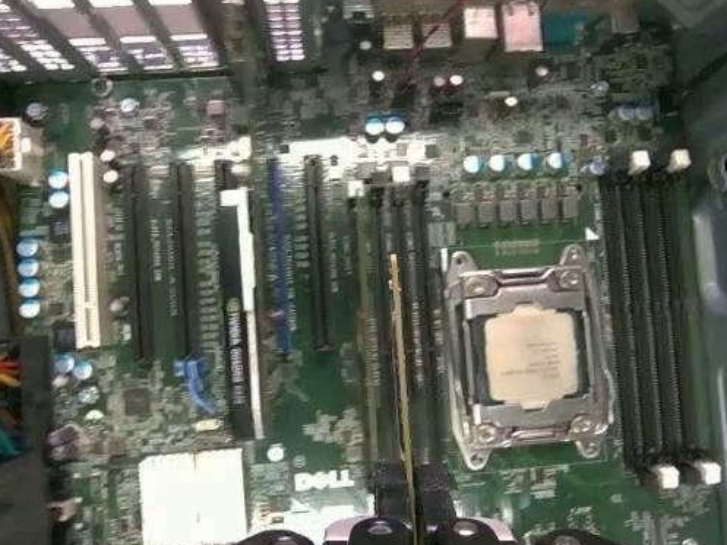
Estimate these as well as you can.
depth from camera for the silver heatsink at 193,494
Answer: 0.256 metres.
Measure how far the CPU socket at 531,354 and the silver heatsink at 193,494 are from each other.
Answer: 0.165 metres.
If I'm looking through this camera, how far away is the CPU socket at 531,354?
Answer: 0.270 metres.
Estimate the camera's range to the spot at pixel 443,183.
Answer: 0.279 metres.
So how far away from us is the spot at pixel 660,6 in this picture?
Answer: 0.274 metres.
